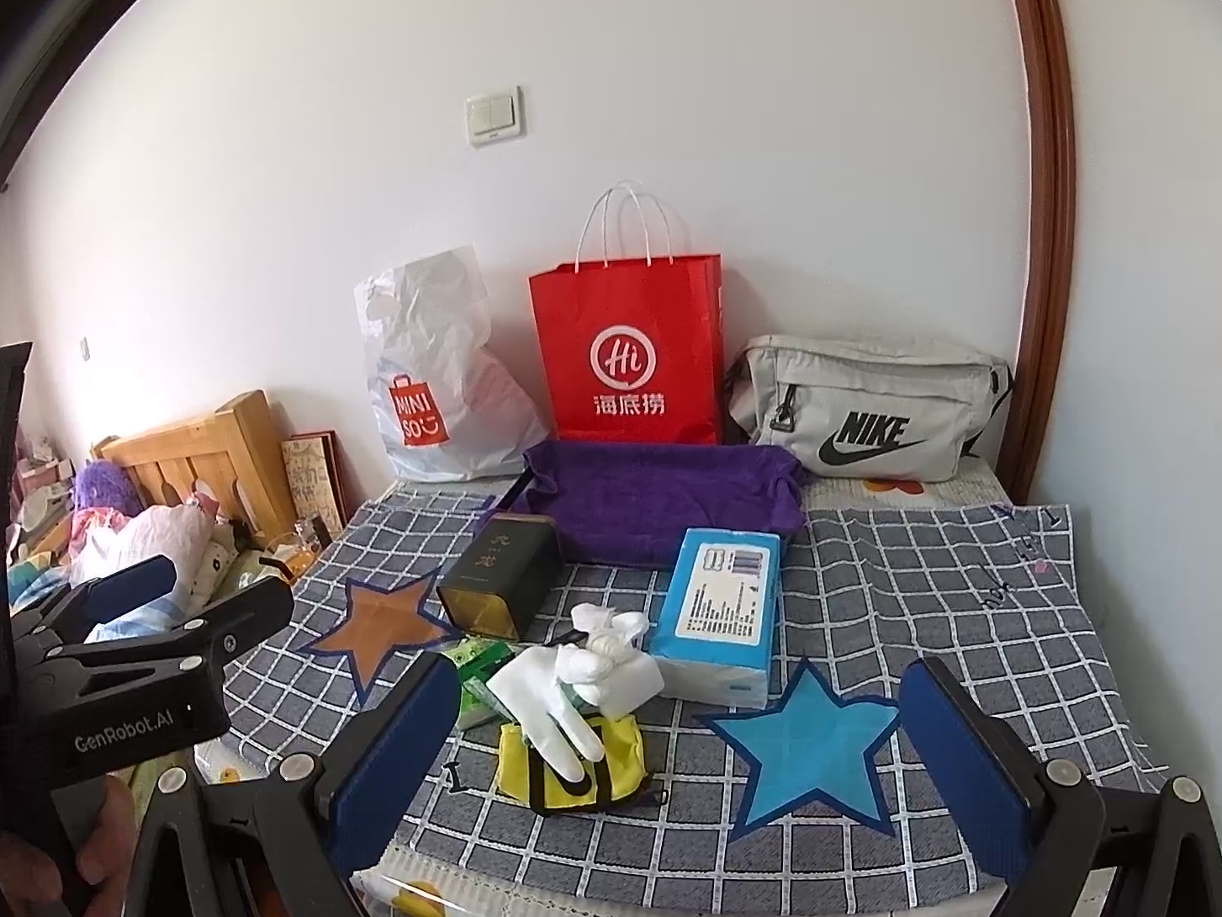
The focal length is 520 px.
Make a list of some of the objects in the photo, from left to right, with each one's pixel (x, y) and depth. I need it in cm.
1. white plastic bag: [445, 408], 61.2 cm
2. green plastic packet: [476, 659], 39.4 cm
3. white light switch: [494, 117], 55.8 cm
4. dark green box: [502, 580], 44.0 cm
5. yellow pouch: [522, 776], 31.9 cm
6. white glove: [529, 687], 35.5 cm
7. purple cloth: [628, 505], 63.3 cm
8. red paper bag: [632, 351], 63.2 cm
9. blue tissue box: [711, 639], 37.9 cm
10. beige nike bag: [908, 407], 60.6 cm

